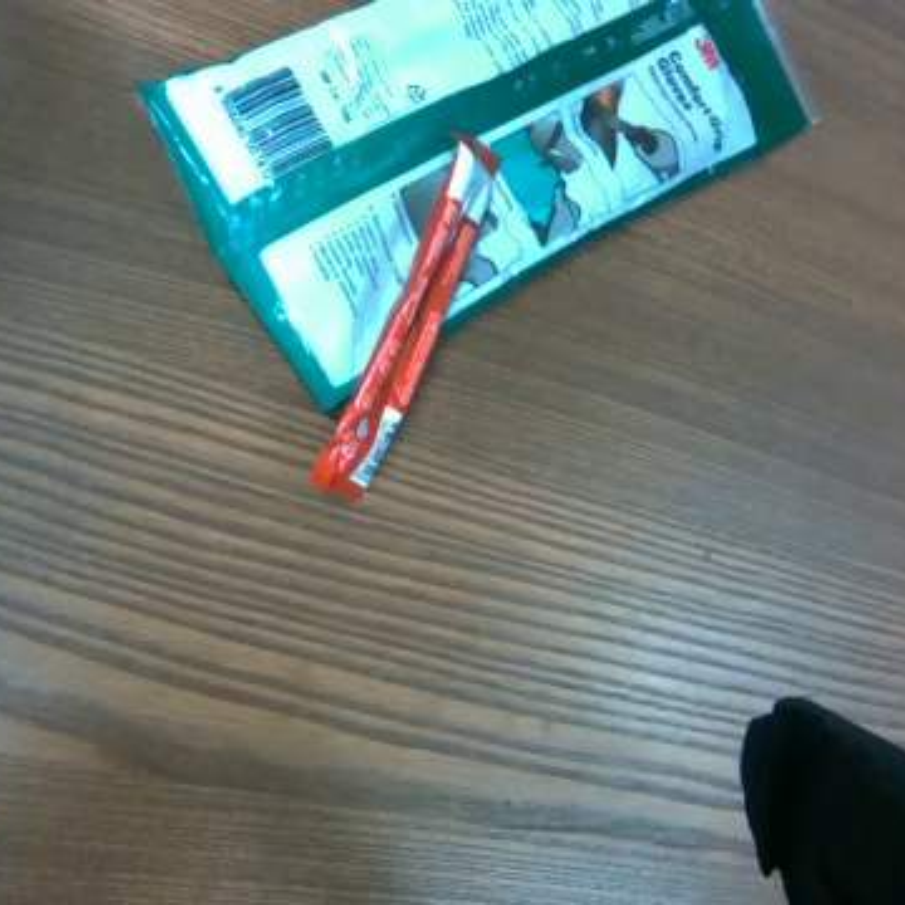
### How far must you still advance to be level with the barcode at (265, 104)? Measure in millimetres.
around 268 mm

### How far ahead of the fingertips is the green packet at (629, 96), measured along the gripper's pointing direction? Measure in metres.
around 0.323 m

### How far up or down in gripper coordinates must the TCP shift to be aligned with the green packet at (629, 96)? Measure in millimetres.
up 56 mm

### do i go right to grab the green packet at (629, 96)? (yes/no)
yes

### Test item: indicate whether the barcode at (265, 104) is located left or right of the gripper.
left

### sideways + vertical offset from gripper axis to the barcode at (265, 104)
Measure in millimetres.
left 41 mm, up 56 mm

